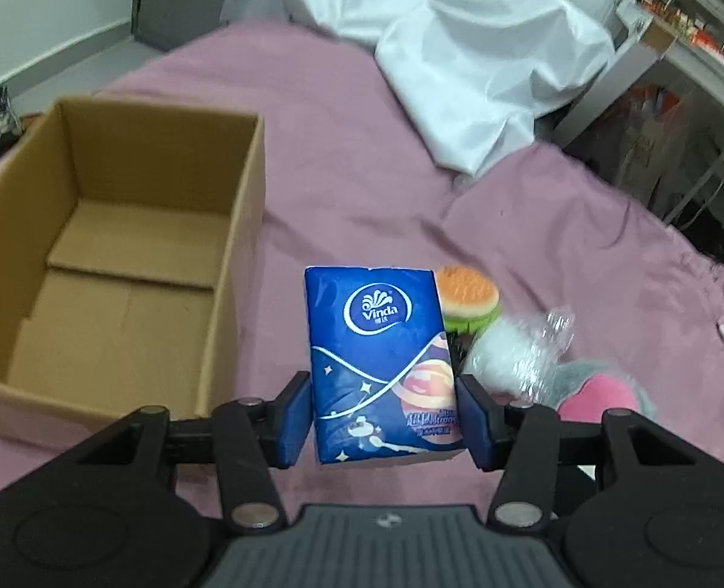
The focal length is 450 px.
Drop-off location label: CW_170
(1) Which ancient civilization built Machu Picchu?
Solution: The Inca civilization built Machu Picchu.
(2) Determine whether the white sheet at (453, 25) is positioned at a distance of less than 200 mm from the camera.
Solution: No
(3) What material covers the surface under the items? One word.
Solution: Fabric
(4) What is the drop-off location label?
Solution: CW_170
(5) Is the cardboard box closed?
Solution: No, it's open.
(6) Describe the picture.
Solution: A black gripper holds a blue Vinda tissue pack over a pink cloth, with an open cardboard box on the left and a few small items behind the pack.
